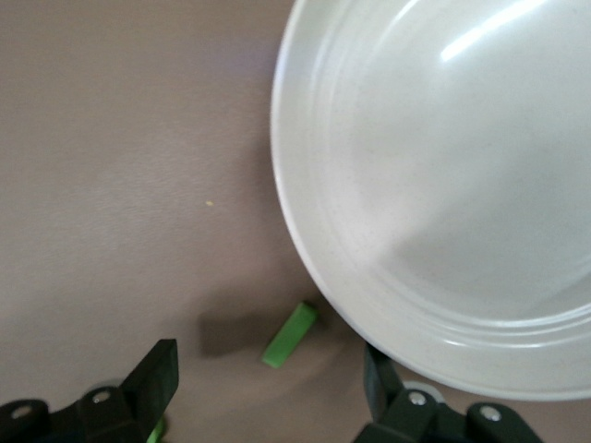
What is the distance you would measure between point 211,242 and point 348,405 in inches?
3.90

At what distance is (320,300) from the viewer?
158 mm

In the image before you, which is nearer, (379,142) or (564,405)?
(379,142)

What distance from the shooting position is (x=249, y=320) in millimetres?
161

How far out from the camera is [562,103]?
13.4 centimetres

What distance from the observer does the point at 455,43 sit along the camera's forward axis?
5.24 inches

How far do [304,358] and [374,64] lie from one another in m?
0.128

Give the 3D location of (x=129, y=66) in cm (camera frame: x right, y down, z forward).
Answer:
(-6.9, -6.4, 14.5)

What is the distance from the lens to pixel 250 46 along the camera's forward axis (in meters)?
0.142

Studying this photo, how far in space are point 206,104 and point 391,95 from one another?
0.074 meters

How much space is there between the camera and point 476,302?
0.148 m

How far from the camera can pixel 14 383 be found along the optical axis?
0.172 meters

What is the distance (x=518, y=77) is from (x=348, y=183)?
0.075 meters

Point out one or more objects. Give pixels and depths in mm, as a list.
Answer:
- beige plate (433, 185): 142 mm

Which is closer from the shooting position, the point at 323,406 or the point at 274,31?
the point at 274,31

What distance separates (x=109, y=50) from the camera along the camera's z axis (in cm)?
14.4

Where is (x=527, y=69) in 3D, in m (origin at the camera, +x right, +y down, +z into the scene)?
(0.087, -0.058, 0.133)
